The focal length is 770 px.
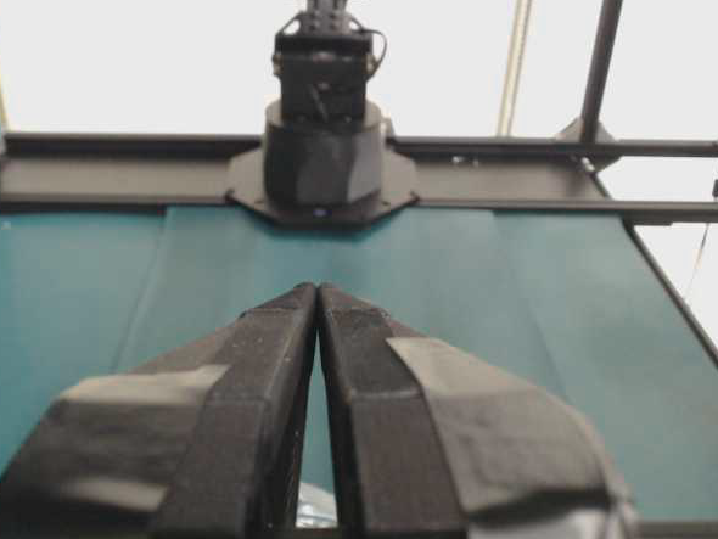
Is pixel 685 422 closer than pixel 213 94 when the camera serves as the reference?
Yes

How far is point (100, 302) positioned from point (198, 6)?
63.8cm

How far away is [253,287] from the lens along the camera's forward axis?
63.1 centimetres

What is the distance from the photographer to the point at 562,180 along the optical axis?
815 mm

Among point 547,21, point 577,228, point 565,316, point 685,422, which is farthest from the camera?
point 547,21

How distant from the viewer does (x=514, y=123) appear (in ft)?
3.89

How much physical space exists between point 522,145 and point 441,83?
12.55 inches

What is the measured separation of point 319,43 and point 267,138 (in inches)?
4.46

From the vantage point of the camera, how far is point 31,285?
631 millimetres

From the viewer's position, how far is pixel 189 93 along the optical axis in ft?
3.87

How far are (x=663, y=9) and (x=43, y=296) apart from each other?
33.61 inches

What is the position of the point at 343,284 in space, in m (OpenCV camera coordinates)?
(-0.013, 0.012, 0.644)

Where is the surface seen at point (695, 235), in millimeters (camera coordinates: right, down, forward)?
(318, -32, 740)

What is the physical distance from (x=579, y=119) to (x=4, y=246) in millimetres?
603

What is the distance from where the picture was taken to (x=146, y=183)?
0.79 metres

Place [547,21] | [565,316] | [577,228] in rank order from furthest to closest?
1. [547,21]
2. [577,228]
3. [565,316]

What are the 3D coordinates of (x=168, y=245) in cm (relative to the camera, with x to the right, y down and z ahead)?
(-17.0, -2.2, 68.7)

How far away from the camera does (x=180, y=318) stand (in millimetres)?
592

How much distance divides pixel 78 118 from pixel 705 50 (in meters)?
0.92

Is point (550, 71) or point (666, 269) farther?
point (550, 71)

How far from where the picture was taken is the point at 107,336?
57.6 centimetres

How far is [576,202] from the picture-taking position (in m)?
0.76

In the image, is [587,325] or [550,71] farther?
[550,71]
